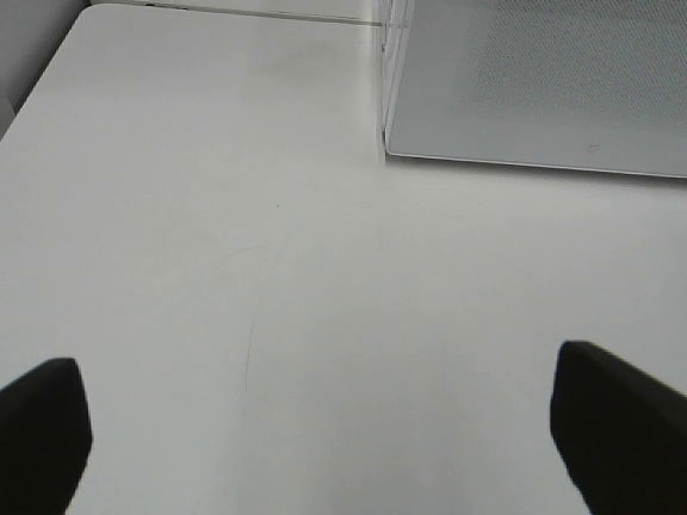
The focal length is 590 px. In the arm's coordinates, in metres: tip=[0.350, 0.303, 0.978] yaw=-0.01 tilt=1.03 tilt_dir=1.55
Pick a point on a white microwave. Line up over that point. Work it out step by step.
White microwave: at (569, 84)
Where the gripper would land: below the picture
Offset right in the picture ~ 0.206 m
Offset up in the picture ~ 0.357 m
Picture right, in the arm's axes = (cos(yaw), sin(yaw)) = (cos(-0.01), sin(-0.01)) = (1.000, -0.010)
Picture up, in the arm's axes = (-sin(yaw), cos(yaw)) = (0.010, 1.000)
Move = offset right * picture right + offset up * picture up = 0.206 * (1.000, -0.010) + 0.357 * (0.010, 1.000) = (0.210, 0.355) m
Goal = tip + move = (0.350, 0.303) + (0.210, 0.355) = (0.560, 0.658) m
Length of the move = sqrt(0.210**2 + 0.355**2) = 0.412 m
Already lined up (within 0.02 m)? 0.412 >= 0.02, so no
